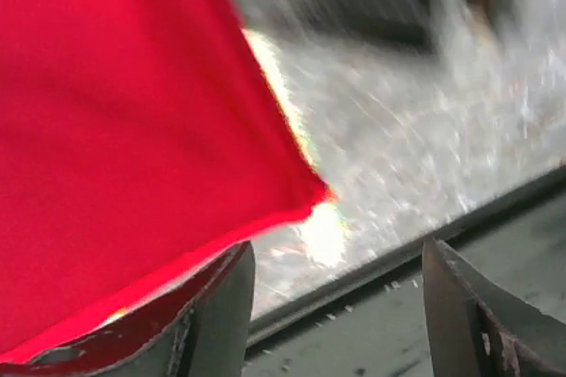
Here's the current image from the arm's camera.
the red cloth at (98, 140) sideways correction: 10.9 cm to the left
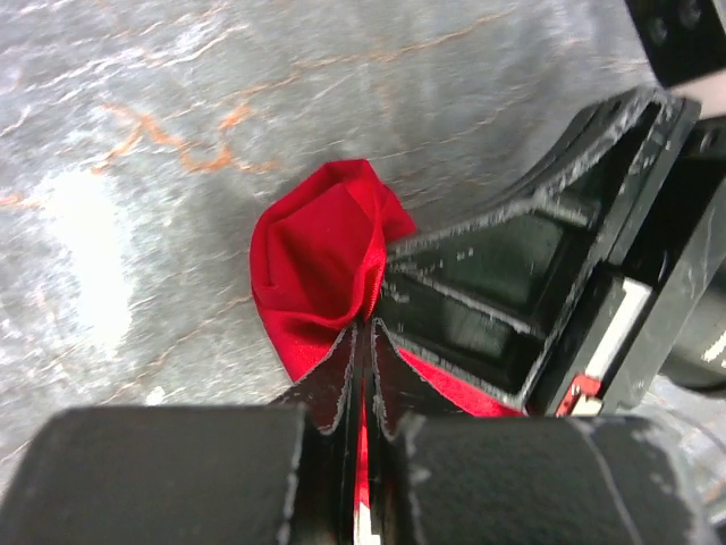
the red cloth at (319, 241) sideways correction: 1.5 cm to the left
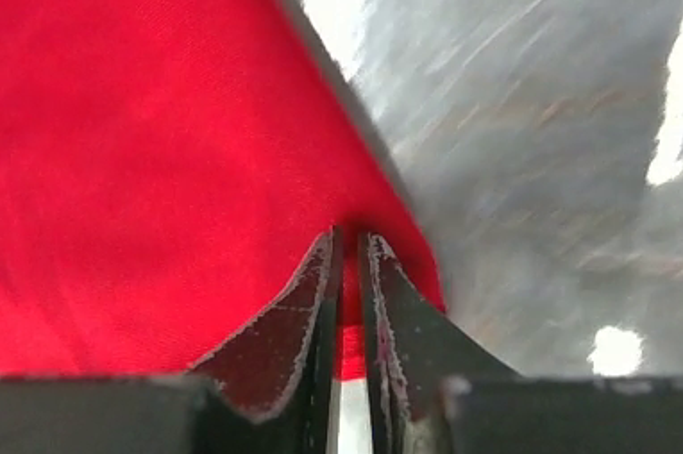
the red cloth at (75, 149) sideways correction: 6.7 cm to the left
